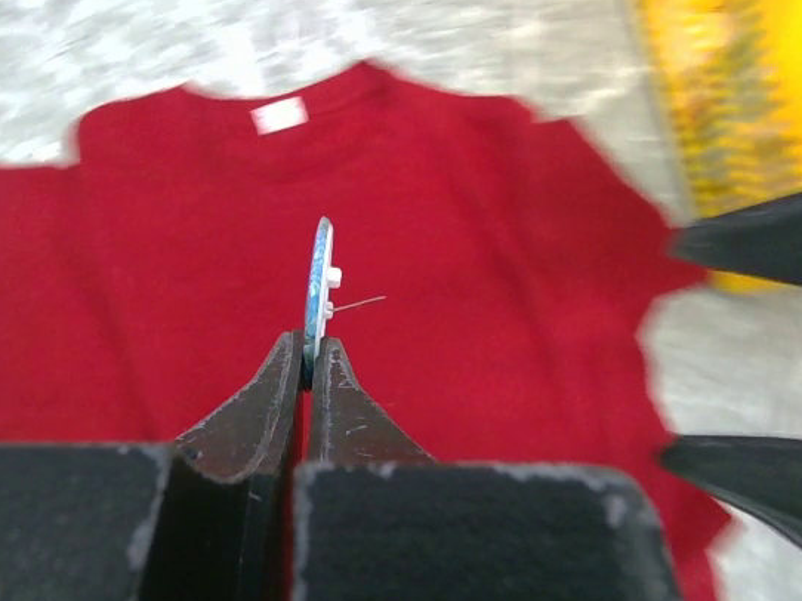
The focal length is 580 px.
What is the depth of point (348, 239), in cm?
43.1
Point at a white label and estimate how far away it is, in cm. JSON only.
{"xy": [283, 114], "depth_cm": 43.9}
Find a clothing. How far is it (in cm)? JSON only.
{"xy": [108, 292], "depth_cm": 36.3}
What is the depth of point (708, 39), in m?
0.493
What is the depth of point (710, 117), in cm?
50.2
